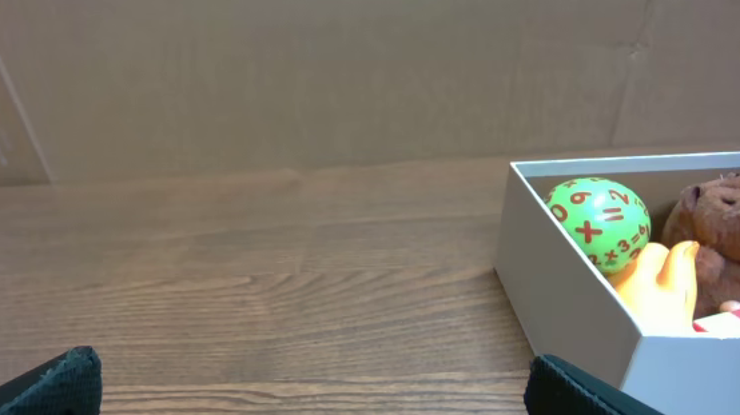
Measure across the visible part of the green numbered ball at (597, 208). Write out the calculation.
Real size ≈ 5.8 cm
Edge pixels: (574, 180), (636, 255)
Size in the image = sqrt((636 - 574)^2 + (255 - 180)^2) = 97 px
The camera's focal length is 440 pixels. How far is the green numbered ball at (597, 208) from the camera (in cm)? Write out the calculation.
Distance = focal length * real size / size in the image = 440 * 5.8 / 97 = 26.3 cm
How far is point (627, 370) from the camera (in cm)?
19.5
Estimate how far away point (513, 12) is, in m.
0.513
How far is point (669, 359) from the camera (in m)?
0.187
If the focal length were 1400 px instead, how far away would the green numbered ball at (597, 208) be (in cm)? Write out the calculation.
Distance = focal length * real size / size in the image = 1400 * 5.8 / 97 = 83.7 cm
